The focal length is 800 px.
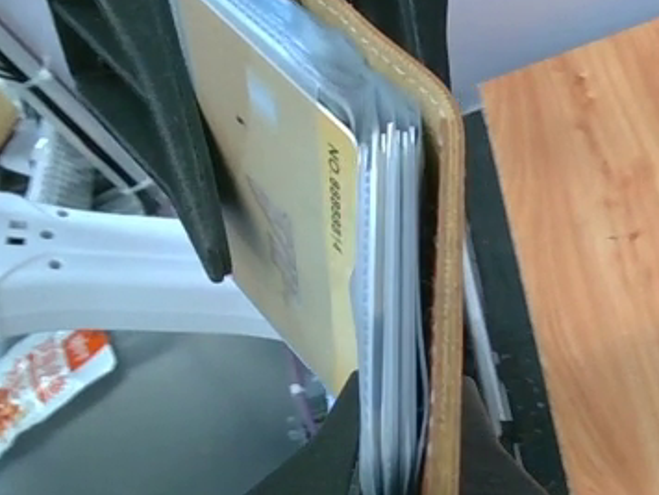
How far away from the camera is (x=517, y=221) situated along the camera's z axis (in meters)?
0.612

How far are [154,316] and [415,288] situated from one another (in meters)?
0.351

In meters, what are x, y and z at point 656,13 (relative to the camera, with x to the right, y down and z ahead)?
(0.293, -0.210, 0.690)

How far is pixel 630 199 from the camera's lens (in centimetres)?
57.4

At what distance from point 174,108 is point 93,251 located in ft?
0.896

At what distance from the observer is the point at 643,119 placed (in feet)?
2.004

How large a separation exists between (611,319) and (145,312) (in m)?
0.304

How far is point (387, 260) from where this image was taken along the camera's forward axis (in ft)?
0.321

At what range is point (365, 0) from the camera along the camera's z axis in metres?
0.195

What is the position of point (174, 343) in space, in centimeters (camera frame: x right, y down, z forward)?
(-13.0, 8.4, 71.2)

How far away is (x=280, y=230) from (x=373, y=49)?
0.055 m

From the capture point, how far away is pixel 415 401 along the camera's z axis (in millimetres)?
93

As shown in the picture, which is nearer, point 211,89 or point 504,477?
point 504,477

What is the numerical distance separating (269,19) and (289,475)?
75 mm

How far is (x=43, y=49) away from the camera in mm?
706

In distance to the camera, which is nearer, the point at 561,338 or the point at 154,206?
the point at 561,338

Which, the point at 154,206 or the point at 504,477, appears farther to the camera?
the point at 154,206

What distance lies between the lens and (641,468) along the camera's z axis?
46.0 cm

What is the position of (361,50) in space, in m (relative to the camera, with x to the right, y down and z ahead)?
(0.005, -0.028, 0.116)

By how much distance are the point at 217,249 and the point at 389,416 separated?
0.098 m

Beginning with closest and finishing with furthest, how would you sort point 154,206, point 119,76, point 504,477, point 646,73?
1. point 504,477
2. point 119,76
3. point 646,73
4. point 154,206

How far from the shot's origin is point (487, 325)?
0.580 meters

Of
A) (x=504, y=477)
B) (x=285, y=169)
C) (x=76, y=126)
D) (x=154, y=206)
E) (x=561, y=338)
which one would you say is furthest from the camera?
(x=154, y=206)
